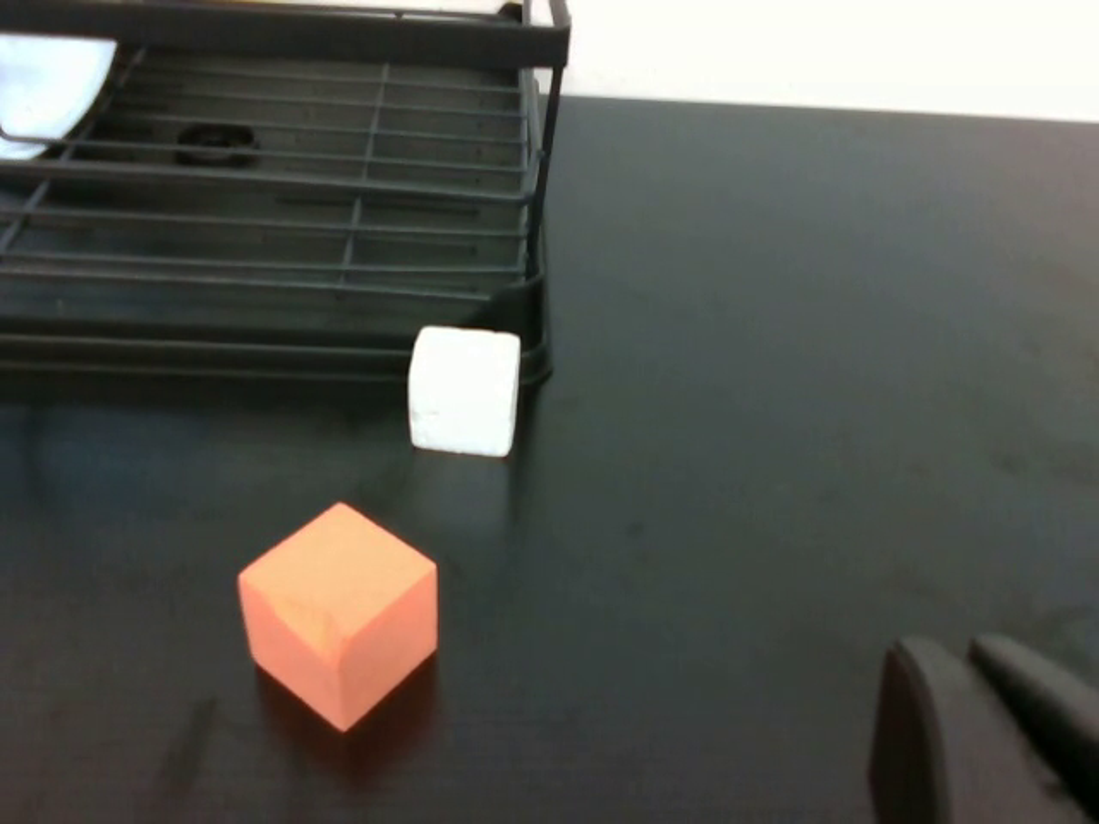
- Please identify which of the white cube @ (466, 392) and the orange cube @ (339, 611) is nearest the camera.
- the orange cube
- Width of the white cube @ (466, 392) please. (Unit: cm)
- roughly 4.0 cm
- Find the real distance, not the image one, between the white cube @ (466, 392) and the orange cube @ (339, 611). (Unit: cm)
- roughly 12.4 cm
